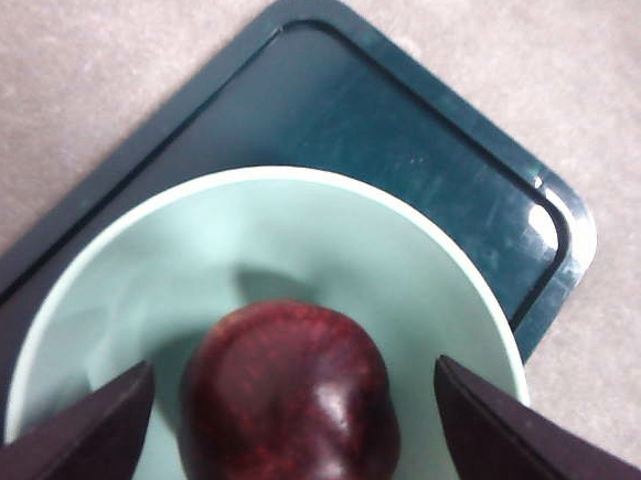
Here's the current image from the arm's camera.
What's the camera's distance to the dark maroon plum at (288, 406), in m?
Roughly 0.115 m.
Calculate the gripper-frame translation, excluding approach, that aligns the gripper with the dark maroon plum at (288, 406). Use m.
Left: 0.003 m, then down: 0.002 m.
